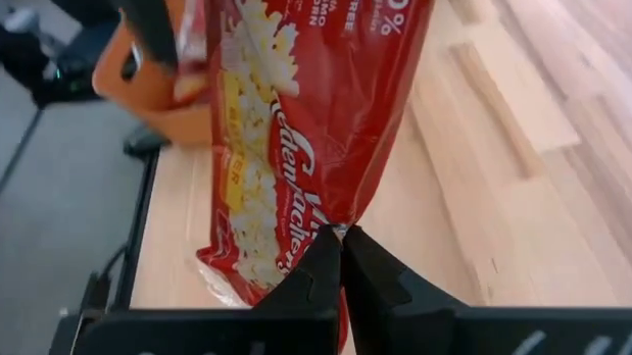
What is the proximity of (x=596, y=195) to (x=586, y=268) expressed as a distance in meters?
0.069

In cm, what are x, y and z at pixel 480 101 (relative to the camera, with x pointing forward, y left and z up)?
(36.3, -18.0, 8.3)

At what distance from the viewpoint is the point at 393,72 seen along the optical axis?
8.3 centimetres

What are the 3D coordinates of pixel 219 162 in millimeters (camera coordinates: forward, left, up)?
(152, 45, 7)

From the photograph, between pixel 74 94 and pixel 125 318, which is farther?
pixel 74 94

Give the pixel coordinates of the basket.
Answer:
(155, 108)

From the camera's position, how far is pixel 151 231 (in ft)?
1.263

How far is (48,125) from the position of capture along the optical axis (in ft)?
6.883

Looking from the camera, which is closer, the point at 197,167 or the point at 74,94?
the point at 197,167

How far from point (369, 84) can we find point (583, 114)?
1.136 ft

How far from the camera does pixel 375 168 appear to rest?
9.6 cm

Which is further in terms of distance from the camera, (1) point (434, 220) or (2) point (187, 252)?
(2) point (187, 252)

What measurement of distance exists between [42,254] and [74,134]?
773mm

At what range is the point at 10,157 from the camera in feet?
6.632

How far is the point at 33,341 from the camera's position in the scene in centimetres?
128.6

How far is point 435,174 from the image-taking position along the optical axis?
0.330 meters

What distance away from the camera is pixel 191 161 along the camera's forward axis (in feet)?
1.405

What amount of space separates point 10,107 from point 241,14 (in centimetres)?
318.2
